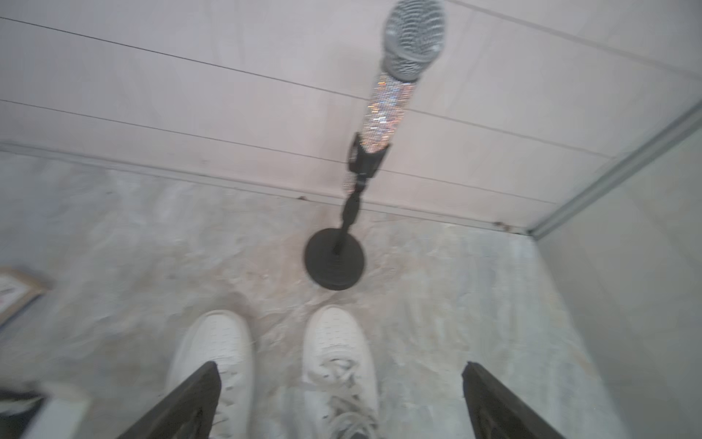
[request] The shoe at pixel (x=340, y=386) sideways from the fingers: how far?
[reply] left: 0.001 m
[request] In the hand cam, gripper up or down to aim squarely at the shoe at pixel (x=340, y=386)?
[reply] down
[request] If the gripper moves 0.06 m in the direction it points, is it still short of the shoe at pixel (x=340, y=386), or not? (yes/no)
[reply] yes
